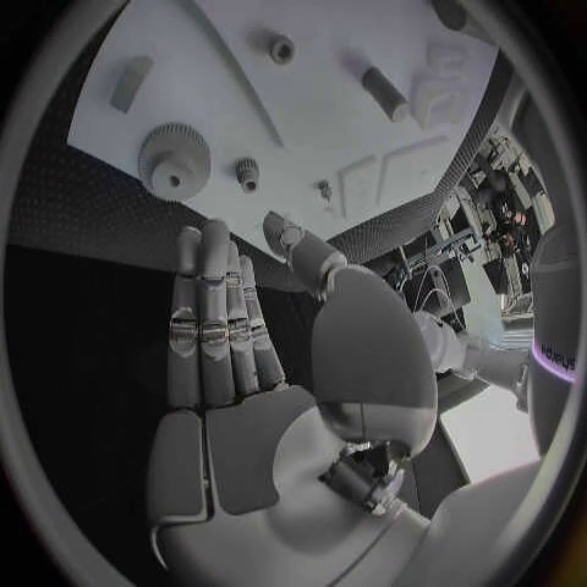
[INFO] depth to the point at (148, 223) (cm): 14.5
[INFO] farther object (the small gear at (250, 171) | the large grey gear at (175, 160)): small gear
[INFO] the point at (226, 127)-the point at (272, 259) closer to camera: point at (226, 127)
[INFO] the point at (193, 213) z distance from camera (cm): 16.9
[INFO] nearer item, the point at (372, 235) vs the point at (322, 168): point at (322, 168)
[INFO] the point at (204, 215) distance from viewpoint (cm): 17.4
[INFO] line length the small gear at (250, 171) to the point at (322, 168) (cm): 8.7
